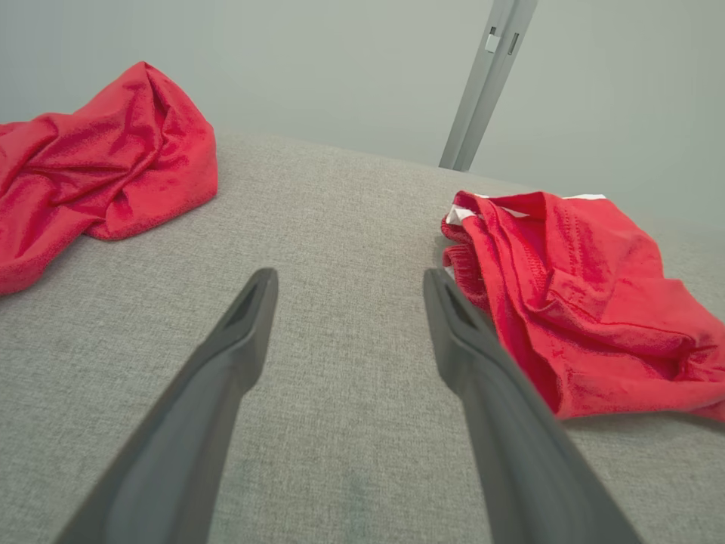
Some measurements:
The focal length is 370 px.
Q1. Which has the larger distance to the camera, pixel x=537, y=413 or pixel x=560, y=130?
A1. Pixel x=560, y=130.

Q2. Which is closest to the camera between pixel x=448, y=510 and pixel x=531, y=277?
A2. Pixel x=448, y=510.

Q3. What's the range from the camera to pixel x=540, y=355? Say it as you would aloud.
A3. Seven inches.

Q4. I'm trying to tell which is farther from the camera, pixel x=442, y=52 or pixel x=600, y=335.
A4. Pixel x=442, y=52.

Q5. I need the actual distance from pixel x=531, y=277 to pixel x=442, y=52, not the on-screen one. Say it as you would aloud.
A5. Twenty-three inches.

